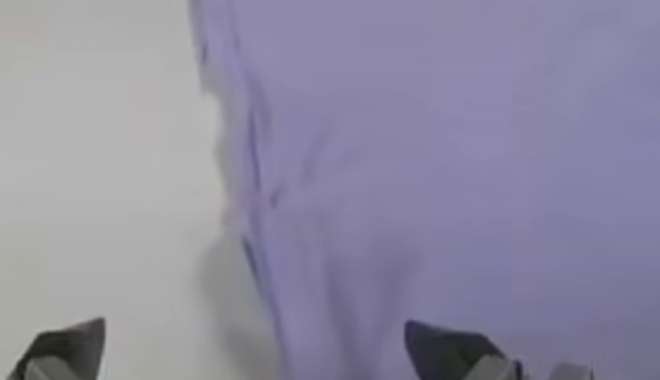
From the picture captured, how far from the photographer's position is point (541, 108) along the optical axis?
0.403 meters

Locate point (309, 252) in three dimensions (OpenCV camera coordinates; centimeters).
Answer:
(-0.9, 2.4, 31.6)

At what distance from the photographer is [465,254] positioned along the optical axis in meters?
0.322

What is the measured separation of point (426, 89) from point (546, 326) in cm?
16.1

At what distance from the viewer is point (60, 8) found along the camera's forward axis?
1.705 ft

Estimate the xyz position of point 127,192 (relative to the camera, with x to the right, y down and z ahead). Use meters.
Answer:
(-0.093, 0.001, 0.351)

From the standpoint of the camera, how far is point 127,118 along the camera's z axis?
40.3 centimetres

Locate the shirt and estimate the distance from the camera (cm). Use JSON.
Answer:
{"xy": [589, 106], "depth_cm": 40.4}

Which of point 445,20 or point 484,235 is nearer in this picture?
point 484,235

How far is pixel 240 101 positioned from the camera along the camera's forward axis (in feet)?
1.340

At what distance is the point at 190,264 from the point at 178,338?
0.126ft

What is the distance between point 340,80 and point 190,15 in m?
0.132

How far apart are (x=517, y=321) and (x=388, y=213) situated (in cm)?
7.1

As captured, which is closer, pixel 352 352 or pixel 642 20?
pixel 352 352

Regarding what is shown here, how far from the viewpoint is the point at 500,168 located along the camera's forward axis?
1.196 feet

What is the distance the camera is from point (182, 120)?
1.309 feet

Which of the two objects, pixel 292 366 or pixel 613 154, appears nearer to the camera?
pixel 292 366

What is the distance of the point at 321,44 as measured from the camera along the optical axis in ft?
1.478
